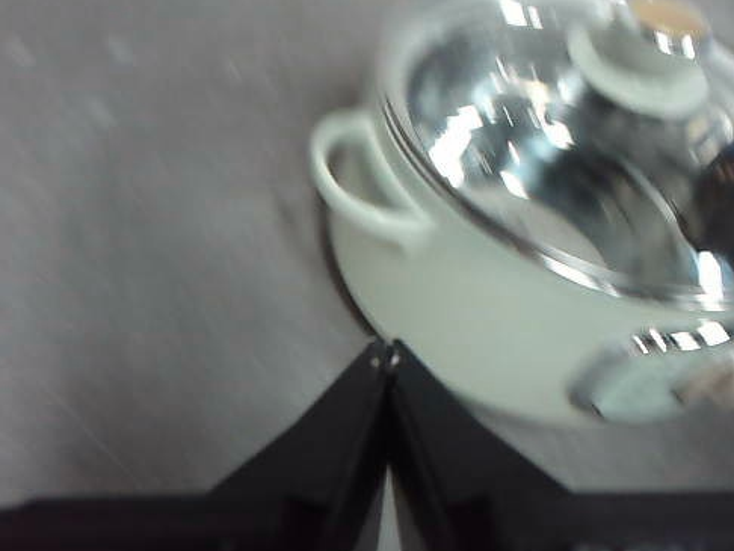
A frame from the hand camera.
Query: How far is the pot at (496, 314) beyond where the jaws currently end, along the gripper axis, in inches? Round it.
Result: 6 in
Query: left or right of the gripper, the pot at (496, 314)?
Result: Right
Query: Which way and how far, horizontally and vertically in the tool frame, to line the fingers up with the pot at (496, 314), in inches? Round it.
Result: Right 2 in, then down 3 in
